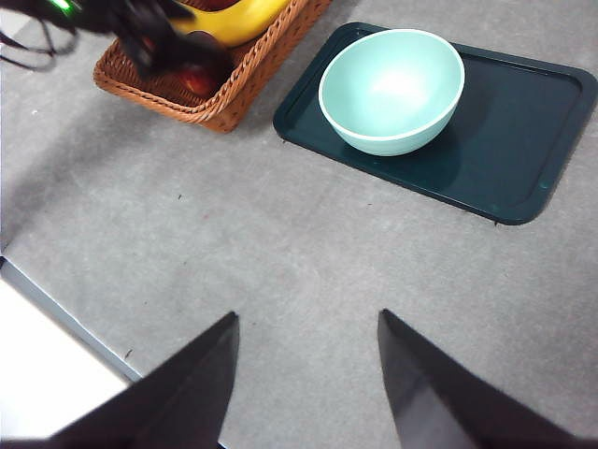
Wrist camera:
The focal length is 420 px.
After spinning the image a full circle, would the teal bowl at pixel (391,89) lie right or left of centre?

Right.

After a horizontal flip of this frame, like a selfie preview, where would the black tray at pixel (495,163) appear: right or left?

Left.

